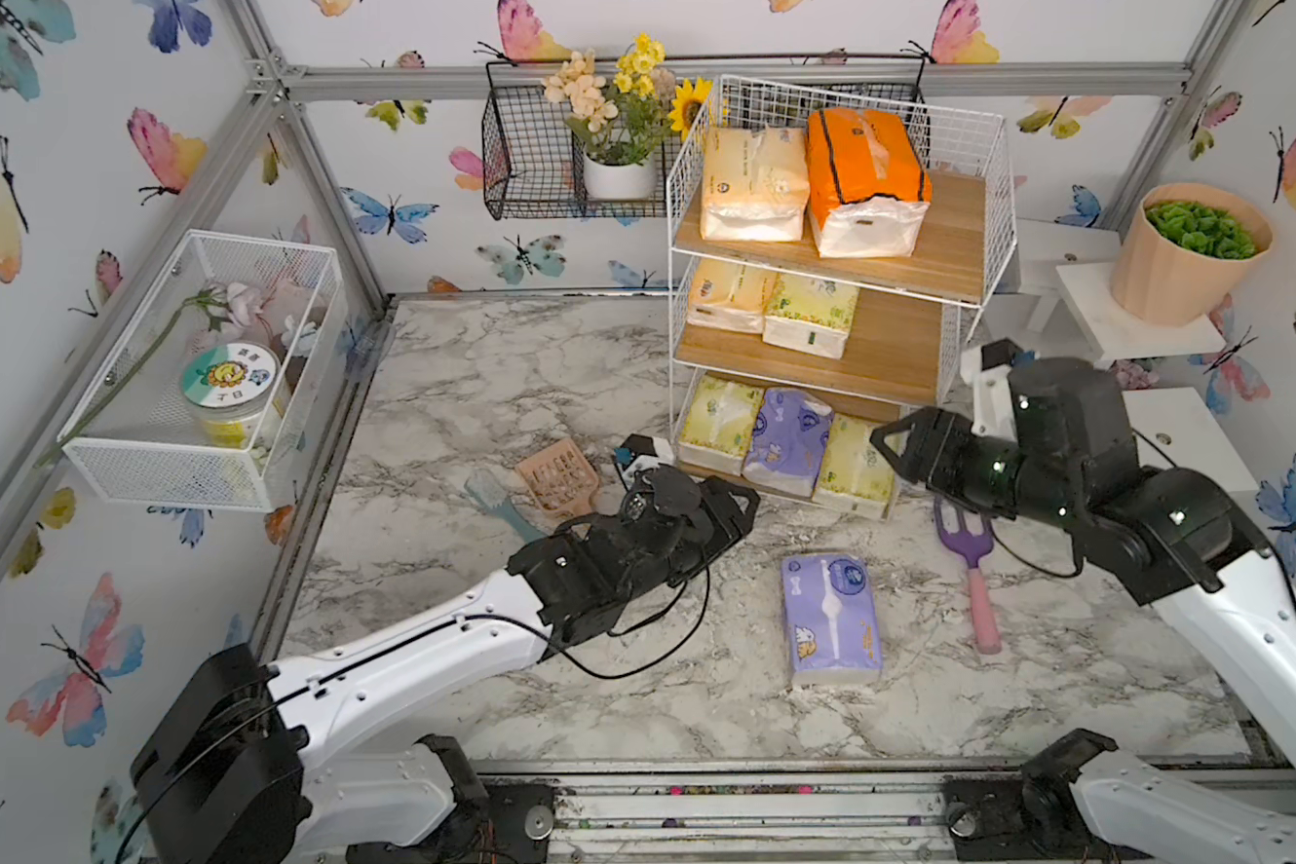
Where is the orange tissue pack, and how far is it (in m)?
(867, 189), 0.656 m
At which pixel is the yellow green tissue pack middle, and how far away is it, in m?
(801, 314), 0.800 m
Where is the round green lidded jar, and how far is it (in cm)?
(226, 387), 65.8 cm
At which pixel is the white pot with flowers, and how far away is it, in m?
(629, 106), 0.867 m
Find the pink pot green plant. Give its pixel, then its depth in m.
(1186, 251), 0.788 m
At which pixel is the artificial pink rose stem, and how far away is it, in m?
(233, 306), 0.765 m
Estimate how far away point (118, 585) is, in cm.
72.4
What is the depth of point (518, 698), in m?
0.835
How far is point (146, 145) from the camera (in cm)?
77.7
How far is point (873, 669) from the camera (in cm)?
80.9
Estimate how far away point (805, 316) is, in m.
0.800
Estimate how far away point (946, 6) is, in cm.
90.7
